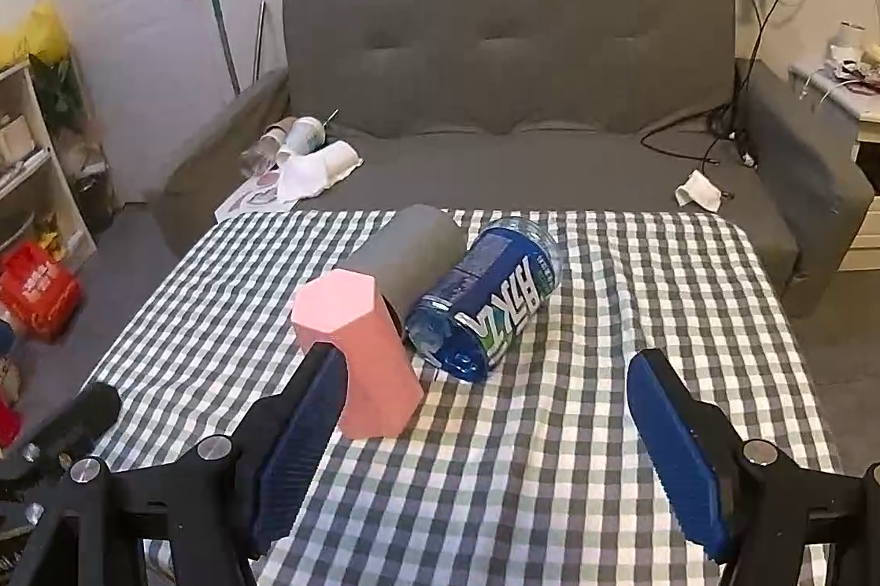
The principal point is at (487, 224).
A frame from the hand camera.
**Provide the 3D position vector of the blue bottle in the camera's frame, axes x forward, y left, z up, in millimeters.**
294, 2, -45

